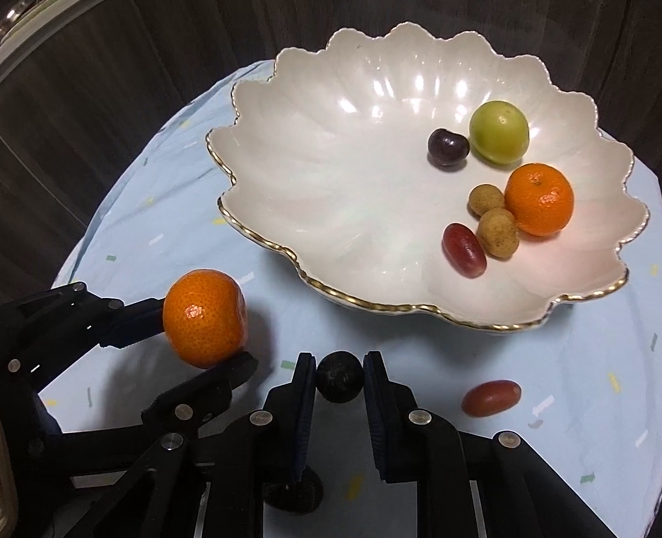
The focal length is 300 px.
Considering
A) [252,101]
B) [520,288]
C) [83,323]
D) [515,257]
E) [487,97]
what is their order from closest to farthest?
[83,323] → [520,288] → [515,257] → [252,101] → [487,97]

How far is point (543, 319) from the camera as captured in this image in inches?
3.35

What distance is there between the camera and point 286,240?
0.452ft

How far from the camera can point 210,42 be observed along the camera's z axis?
1.606 feet

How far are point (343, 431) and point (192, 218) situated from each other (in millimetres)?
184

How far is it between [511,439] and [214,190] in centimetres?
24.3

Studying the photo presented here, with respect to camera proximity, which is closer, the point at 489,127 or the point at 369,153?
the point at 489,127

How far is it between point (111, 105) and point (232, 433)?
0.810m

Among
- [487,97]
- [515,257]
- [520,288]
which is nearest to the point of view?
[520,288]

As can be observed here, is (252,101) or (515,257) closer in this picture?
(515,257)

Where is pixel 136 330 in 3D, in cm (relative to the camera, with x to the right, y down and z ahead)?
(-9.4, 2.9, 12.0)

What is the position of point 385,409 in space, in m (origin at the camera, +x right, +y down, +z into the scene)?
(0.016, 0.042, 0.082)

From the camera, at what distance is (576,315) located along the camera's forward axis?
5.41 inches

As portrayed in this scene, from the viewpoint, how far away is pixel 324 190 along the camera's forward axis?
0.198m

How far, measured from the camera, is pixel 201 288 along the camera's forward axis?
11.6 cm

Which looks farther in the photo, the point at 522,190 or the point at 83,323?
the point at 522,190

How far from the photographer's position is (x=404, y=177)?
19.8 centimetres

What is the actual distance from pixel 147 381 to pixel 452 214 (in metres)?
0.227

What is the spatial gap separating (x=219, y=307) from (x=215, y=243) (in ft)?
0.317

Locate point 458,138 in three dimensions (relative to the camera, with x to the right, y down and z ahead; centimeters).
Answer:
(8.7, -9.1, 17.8)

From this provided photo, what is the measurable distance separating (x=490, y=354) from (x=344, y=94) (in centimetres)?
23.4

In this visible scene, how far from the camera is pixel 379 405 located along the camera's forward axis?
0.084 meters

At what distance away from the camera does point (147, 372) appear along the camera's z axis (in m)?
0.160
